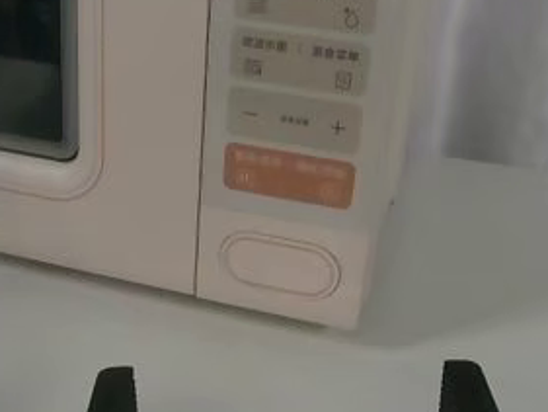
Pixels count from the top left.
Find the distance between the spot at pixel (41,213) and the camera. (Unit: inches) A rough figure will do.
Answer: 15 in
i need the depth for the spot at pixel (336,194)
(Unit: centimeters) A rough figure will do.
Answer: 34 cm
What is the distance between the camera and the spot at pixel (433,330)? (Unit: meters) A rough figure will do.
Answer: 0.40 m
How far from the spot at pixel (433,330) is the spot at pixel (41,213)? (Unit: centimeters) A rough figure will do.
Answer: 21 cm
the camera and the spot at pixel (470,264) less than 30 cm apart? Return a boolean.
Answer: false
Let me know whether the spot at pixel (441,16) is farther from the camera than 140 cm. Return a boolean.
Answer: false
